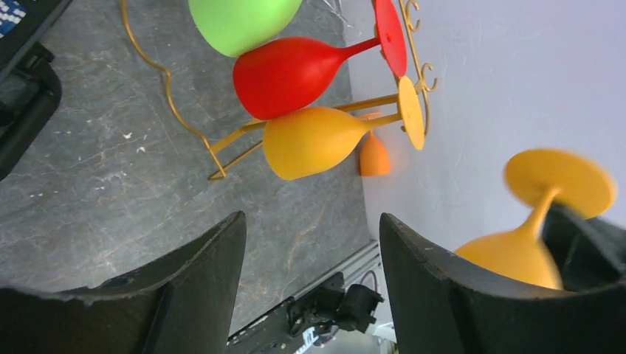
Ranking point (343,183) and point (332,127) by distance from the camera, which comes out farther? It's point (343,183).
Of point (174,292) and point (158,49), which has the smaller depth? Closer: point (174,292)
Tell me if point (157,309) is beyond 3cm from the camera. yes
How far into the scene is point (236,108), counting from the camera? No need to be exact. Estimated at 57cm.
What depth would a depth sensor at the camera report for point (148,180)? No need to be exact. About 45cm from the camera.
